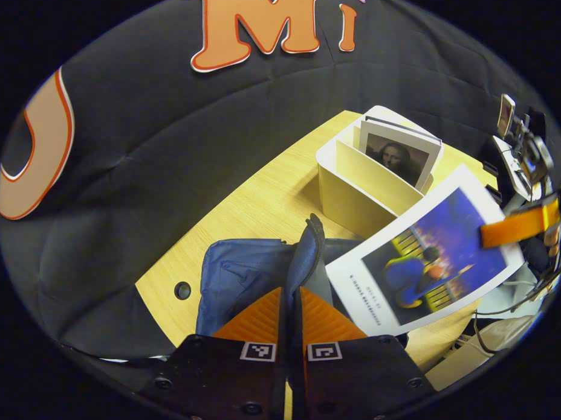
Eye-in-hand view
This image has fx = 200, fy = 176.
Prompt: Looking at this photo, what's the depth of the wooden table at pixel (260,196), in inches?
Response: 21.4in

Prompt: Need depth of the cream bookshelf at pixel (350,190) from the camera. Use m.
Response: 0.330m

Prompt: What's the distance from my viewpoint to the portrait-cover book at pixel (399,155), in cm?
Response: 31.7cm

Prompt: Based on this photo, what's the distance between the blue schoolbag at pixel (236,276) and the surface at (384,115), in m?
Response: 0.597m

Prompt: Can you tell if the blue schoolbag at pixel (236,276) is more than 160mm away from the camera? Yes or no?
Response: Yes

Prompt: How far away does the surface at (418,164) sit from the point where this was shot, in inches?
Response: 11.8in

